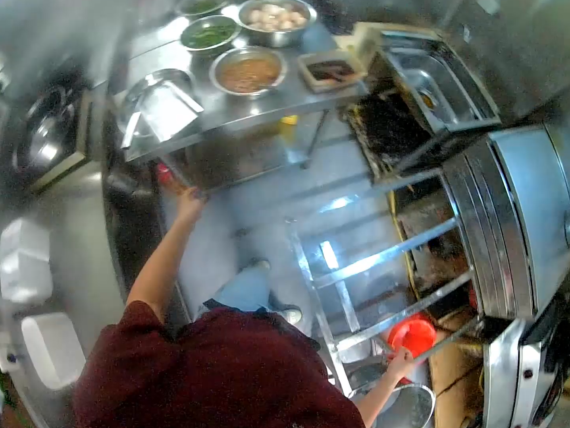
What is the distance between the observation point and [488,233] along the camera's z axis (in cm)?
63.7

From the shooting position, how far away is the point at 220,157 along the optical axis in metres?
1.410

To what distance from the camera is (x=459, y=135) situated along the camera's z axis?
75.3 cm

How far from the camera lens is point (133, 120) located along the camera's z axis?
56.8 cm

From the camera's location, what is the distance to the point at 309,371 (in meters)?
0.299

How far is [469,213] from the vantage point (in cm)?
70.9

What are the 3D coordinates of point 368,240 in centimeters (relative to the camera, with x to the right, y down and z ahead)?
(50.8, 16.1, 143.0)

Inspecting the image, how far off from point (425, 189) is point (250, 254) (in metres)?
1.042

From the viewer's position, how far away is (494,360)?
0.567 m

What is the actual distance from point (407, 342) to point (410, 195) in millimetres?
820

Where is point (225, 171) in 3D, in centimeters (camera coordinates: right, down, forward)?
(-36.8, -26.0, 145.3)

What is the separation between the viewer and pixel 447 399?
1028mm

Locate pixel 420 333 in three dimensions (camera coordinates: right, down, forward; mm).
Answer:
(734, 658, 1072)

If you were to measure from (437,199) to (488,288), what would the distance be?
466 mm

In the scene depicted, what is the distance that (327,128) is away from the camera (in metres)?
1.451
